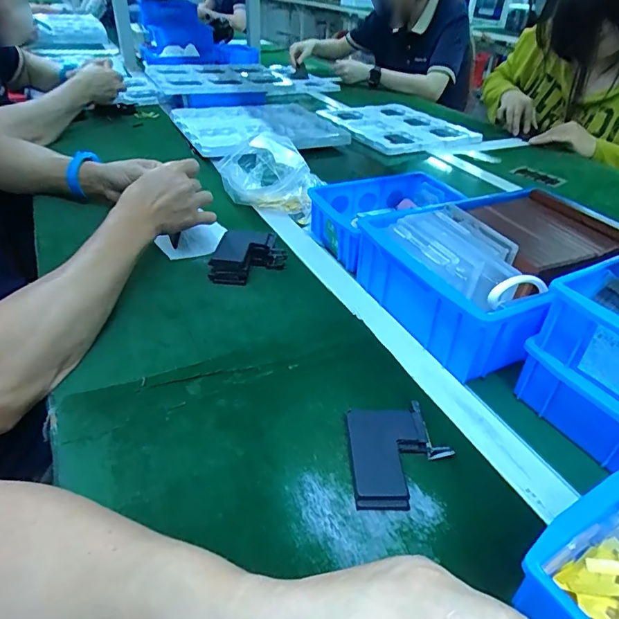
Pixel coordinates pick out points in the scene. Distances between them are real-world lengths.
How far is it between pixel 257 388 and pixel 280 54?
88.23 inches

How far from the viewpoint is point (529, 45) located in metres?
1.230

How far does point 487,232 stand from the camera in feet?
1.622

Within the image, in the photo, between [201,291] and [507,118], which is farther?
[507,118]

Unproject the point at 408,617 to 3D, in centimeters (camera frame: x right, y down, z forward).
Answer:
(3.2, 10.0, 14.6)

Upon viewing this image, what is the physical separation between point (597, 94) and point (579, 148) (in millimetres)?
131

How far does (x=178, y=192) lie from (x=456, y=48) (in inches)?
60.58

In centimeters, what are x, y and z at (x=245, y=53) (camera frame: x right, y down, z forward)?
(-24.9, -99.5, 174.9)

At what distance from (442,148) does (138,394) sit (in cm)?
89.9

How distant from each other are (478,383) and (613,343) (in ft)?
0.434

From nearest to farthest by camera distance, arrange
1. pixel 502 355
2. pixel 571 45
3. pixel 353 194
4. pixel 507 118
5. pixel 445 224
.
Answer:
pixel 502 355, pixel 445 224, pixel 353 194, pixel 571 45, pixel 507 118

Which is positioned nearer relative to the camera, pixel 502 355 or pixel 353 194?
pixel 502 355

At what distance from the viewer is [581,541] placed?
0.281 metres

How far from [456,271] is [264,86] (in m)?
0.935

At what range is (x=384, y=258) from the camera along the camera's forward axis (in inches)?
18.53

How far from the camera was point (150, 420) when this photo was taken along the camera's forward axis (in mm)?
361

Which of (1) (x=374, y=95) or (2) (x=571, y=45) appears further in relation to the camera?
(1) (x=374, y=95)

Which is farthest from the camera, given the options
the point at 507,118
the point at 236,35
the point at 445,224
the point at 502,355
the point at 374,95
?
the point at 236,35

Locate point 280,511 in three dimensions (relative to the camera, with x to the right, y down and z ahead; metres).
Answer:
(-0.020, 0.140, 0.311)

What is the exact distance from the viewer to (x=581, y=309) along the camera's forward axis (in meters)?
0.332

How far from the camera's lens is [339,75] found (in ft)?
5.222

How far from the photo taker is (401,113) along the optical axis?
1.226m

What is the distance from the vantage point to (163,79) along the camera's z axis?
1.267 metres
